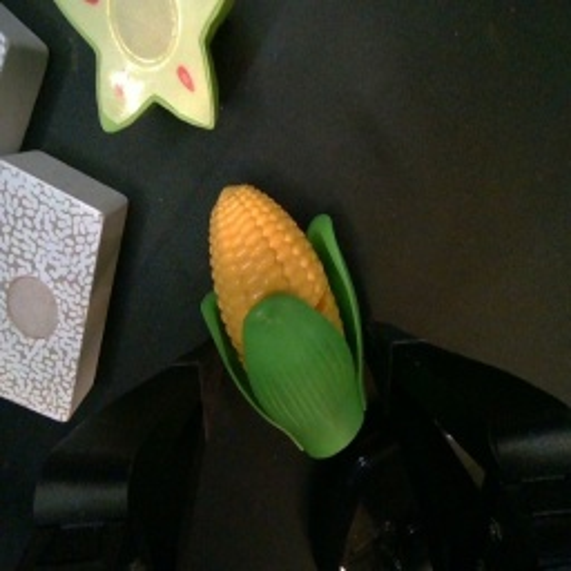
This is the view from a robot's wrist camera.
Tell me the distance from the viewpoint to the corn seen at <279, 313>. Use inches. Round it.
4 in
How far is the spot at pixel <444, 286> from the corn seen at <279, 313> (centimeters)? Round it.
8 cm
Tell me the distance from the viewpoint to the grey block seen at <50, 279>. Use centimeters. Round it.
12 cm
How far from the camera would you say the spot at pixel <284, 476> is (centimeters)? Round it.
17 cm
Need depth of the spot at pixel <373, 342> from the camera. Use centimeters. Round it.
13 cm
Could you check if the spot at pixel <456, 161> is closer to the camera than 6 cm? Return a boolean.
False
